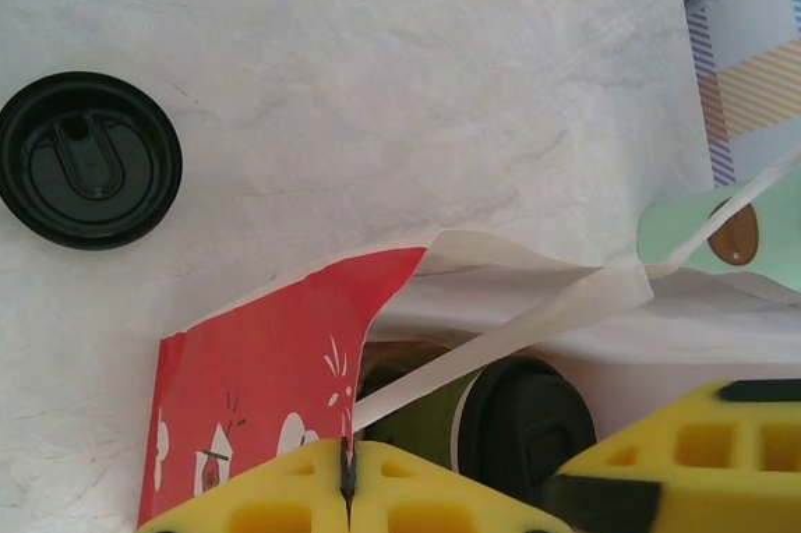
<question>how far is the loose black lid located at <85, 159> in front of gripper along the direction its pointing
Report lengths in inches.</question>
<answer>Approximately 8.6 inches</answer>
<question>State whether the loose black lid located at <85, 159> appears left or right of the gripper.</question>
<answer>Left</answer>
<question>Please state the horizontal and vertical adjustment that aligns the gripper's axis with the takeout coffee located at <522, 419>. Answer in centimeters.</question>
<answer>Right 7.9 centimeters and down 9.9 centimeters</answer>
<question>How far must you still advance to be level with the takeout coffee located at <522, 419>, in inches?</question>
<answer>Approximately 4.9 inches</answer>
